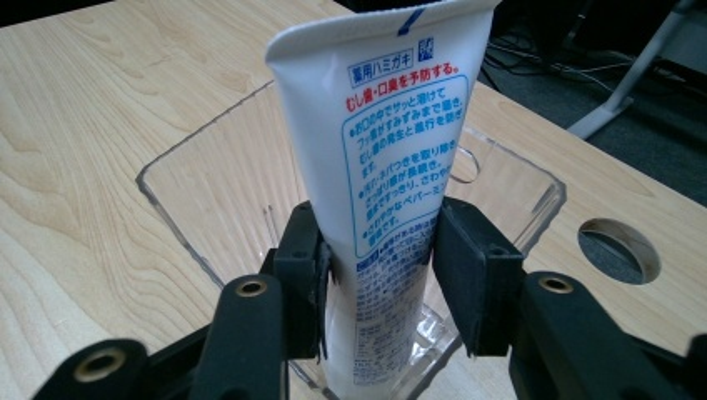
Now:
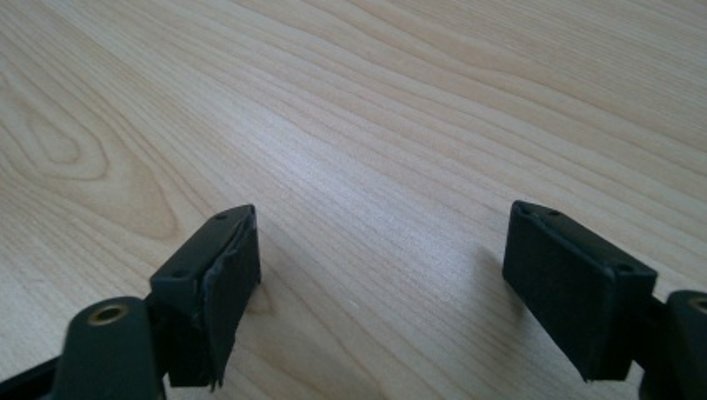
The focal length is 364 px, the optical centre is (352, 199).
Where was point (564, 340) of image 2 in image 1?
on the gripper
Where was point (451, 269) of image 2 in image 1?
out of view
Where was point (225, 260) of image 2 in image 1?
on the gripper
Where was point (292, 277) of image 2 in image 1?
out of view
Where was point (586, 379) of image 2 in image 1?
on the gripper
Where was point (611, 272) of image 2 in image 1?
on the gripper
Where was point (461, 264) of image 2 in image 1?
out of view
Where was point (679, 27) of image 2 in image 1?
out of view
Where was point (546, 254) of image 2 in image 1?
on the gripper
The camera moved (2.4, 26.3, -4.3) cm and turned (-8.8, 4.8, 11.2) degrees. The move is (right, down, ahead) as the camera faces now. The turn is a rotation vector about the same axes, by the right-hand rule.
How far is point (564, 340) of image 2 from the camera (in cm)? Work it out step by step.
Match in image 1: it moves with the camera, so can't triangulate
Depth by eye ≈ 7.2 cm
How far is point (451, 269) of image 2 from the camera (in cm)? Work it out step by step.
Match in image 1: out of view, so can't triangulate
Depth by eye ≈ 10.9 cm
